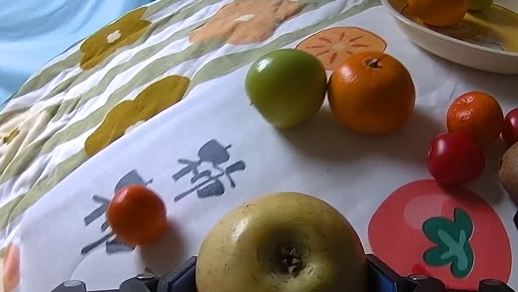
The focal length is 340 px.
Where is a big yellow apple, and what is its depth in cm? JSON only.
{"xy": [282, 275], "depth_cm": 10.9}
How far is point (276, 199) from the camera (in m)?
0.12
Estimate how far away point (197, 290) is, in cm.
11.7
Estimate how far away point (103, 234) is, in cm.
21.0
